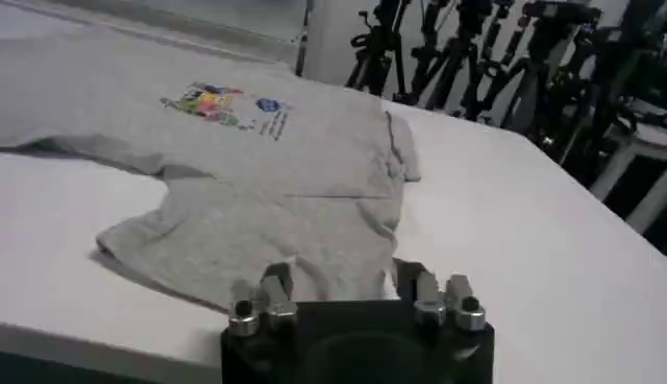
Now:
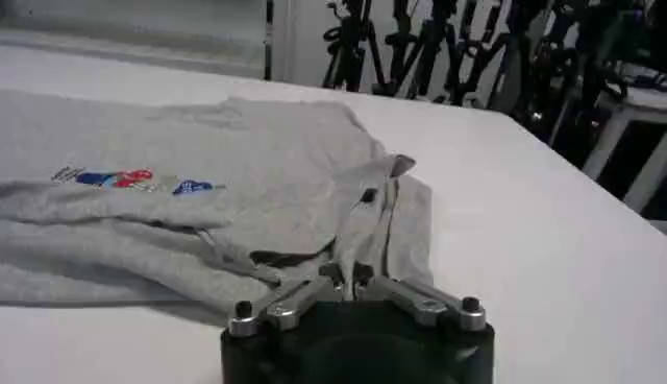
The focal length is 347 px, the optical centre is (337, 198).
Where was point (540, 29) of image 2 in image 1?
[558, 58]
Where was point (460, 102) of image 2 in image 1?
[475, 119]
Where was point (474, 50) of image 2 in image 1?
[493, 71]
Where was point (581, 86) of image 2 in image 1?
[592, 116]
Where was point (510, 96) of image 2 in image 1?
[523, 119]
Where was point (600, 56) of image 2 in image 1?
[614, 90]
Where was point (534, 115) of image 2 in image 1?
[545, 139]
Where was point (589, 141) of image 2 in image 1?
[595, 170]
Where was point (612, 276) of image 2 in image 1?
[612, 284]
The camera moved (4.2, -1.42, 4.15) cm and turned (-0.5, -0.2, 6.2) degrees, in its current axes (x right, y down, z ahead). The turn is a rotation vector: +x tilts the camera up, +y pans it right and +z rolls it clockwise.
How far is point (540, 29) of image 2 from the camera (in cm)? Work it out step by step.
Match in image 1: (558, 58)
Lens distortion: small
With the camera's turn undone = (558, 58) rotated by (0.5, 0.2, -6.2) degrees = (544, 31)
Disparity in x = 544 - 540 = 4 px, too small to triangulate
Depth ~ 116.3 cm
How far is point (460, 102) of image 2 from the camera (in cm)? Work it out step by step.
Match in image 1: (475, 119)
Lens distortion: small
With the camera's turn undone = (475, 119) rotated by (0.5, 0.2, -6.2) degrees = (467, 101)
Disparity in x = 467 - 460 = 7 px, too small to triangulate
Depth ~ 126.9 cm
